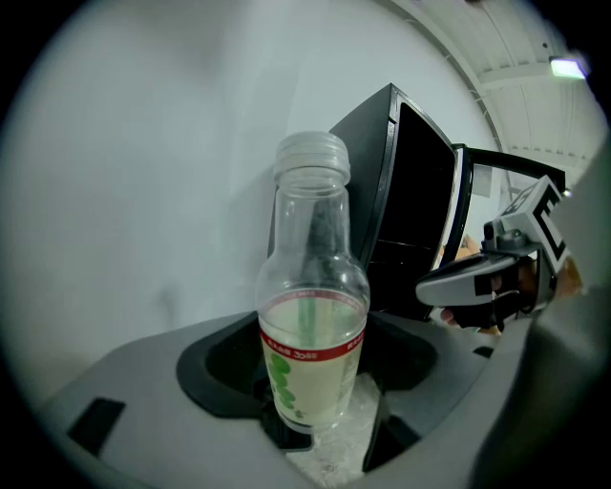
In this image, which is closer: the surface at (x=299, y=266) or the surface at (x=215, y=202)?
surface at (x=299, y=266)

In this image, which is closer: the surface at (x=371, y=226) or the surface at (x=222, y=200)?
surface at (x=371, y=226)

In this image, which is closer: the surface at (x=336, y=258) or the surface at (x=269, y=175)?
surface at (x=336, y=258)

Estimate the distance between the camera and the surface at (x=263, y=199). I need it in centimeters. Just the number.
46.8

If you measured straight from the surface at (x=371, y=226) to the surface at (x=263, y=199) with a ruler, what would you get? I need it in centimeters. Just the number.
35.8

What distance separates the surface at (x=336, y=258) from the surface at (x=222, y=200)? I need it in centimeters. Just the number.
48.4

